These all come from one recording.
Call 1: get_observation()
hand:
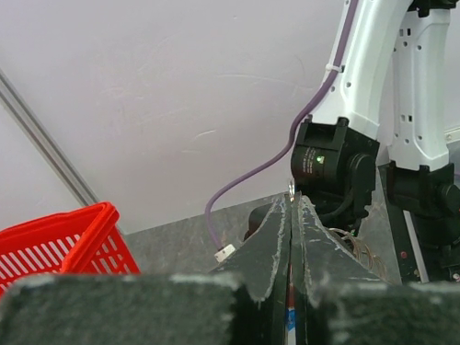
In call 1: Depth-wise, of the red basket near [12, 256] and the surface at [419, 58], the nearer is the surface at [419, 58].
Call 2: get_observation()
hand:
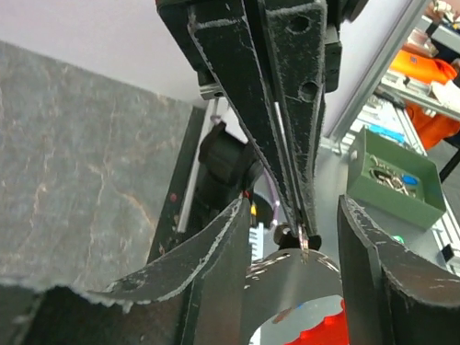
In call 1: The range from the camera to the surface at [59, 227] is 0.632 metres.
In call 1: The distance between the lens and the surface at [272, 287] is 0.068 metres.
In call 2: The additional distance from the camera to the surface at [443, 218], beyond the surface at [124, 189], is 0.200 metres.
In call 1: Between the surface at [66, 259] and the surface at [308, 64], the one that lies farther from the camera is the surface at [308, 64].
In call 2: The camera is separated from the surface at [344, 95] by 0.827 metres.
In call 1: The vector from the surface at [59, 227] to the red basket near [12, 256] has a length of 0.118 metres.
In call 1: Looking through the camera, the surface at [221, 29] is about 0.770 metres away.
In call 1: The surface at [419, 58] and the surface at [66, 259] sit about 0.470 metres from each other.
